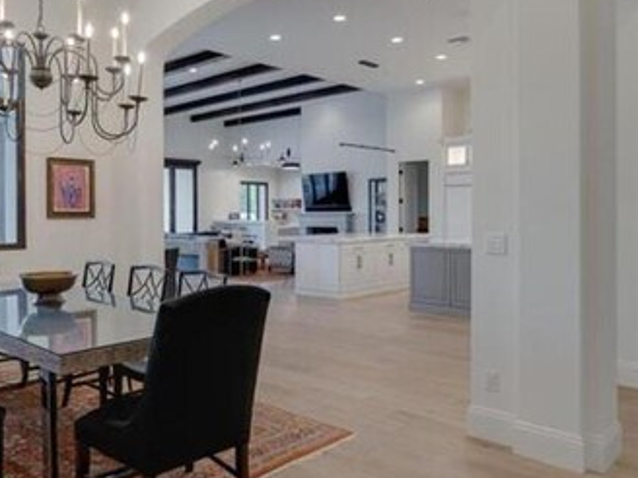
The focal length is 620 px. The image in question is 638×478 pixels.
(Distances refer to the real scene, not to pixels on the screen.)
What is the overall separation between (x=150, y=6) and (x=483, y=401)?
4.49 metres

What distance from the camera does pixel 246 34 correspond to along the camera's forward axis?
25.8ft

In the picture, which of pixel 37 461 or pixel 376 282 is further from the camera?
pixel 376 282

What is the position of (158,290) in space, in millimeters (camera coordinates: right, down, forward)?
(-1396, 451, 5214)

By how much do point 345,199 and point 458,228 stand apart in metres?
4.00

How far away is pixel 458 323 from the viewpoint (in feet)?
23.2

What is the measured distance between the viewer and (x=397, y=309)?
26.2 feet

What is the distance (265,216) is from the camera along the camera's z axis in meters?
17.3

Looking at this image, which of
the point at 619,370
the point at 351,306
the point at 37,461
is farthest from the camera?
the point at 351,306

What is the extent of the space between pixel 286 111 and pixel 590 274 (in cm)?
1295

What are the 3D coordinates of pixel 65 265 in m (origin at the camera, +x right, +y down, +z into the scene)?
(-2.42, 0.25, 5.68)

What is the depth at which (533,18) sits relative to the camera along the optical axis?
122 inches

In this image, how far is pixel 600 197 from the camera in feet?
10.2

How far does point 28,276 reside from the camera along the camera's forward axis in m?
3.34

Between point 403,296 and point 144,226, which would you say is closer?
point 144,226

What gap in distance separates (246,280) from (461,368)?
7.27 metres

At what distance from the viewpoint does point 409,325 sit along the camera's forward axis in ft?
22.6

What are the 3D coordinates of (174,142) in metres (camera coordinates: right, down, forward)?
(-3.62, -2.36, 15.19)

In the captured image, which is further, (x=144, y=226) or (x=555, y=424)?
(x=144, y=226)

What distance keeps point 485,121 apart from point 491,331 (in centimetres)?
111

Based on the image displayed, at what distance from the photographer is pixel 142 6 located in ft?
18.8

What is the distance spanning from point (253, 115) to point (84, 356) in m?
14.2

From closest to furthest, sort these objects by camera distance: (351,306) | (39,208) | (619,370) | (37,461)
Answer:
(37,461), (619,370), (39,208), (351,306)
